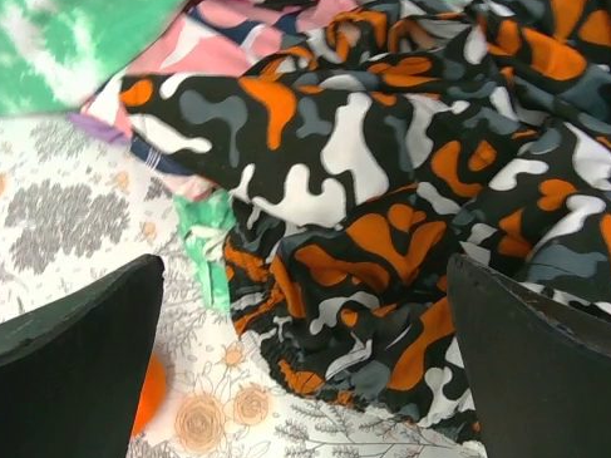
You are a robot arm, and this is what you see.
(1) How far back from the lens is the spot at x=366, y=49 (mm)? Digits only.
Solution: 262
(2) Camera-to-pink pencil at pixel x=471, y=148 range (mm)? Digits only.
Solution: pink pencil not found
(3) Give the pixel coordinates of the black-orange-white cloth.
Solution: x=432, y=177
